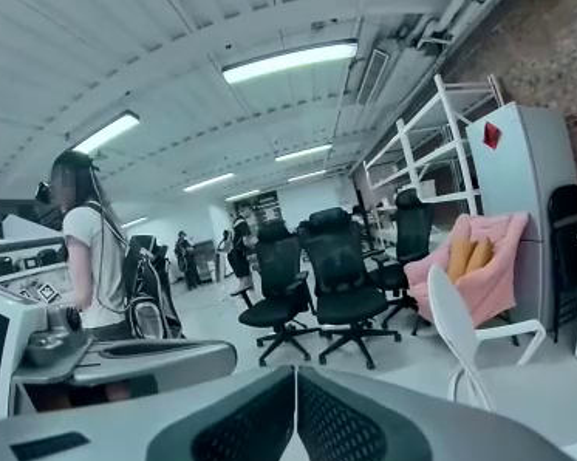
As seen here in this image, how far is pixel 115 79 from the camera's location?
5.876ft

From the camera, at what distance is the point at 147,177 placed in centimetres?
451.4

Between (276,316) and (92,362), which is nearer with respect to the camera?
(92,362)

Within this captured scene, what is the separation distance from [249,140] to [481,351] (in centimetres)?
449.5

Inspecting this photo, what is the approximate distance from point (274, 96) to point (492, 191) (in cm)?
291.8

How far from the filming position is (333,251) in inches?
75.64

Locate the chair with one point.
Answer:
(478,327)

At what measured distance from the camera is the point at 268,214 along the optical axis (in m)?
4.753

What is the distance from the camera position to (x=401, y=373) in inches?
48.58

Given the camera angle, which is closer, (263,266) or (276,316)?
(276,316)

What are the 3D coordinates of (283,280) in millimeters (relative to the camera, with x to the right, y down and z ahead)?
(-44, 453, 2074)

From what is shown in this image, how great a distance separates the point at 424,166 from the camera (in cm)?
247.5

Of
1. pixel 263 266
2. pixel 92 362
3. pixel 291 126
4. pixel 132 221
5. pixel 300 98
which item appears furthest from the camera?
pixel 132 221

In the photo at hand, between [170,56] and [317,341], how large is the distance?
2.944 m

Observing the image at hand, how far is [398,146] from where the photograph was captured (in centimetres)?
307.4

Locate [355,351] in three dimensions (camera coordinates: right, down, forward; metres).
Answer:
(0.514, 0.938, 1.621)

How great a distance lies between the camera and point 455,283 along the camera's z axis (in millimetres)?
1069

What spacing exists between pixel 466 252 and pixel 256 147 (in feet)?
14.109
